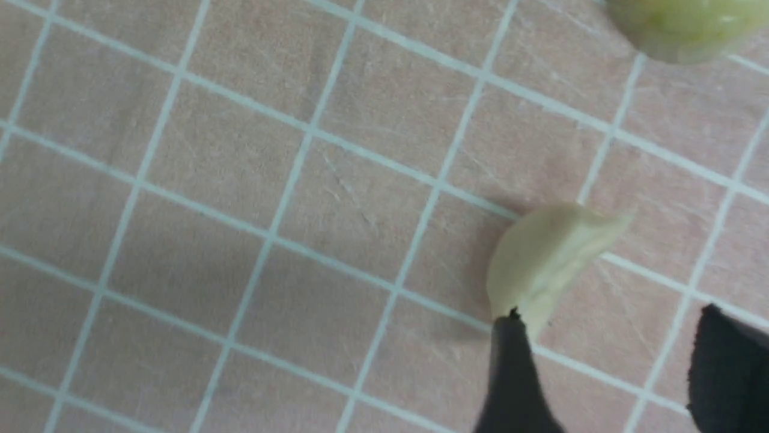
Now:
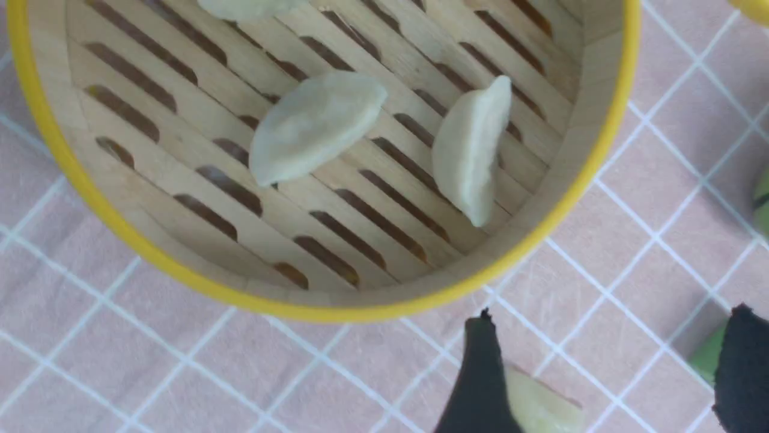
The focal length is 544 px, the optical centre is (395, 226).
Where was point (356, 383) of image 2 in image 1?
[414, 44]
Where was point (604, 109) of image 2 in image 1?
out of view
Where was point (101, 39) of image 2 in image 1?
out of view
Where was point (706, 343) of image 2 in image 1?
out of view
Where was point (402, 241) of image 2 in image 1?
out of view
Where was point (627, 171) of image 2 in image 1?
out of view
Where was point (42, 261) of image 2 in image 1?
out of view
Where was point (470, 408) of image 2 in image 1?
on the gripper
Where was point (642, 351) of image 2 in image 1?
out of view
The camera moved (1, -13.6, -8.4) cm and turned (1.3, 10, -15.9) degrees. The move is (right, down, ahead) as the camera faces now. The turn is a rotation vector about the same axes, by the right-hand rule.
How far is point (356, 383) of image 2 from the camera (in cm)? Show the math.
In image 1: (414, 44)
Lens distortion: small
Without the rotation = (414, 44) rotated by (-1.3, -10, 15.9) degrees = (367, 56)
Disparity in y = 56 - 383 = -327 px
Pixels from centre = 56 - 226 = -170 px
Depth = (focal length * move down - pixels from centre * move ahead) / disparity = (544 * (-13.6) - (-170) * (-8.4)) / (-327) = (-7398.4 - 1428) / (-327) = -8826.4 / (-327) = 27.0 cm
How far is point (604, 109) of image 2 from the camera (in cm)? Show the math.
In image 1: out of view, so can't triangulate
Depth ~ 21.2 cm
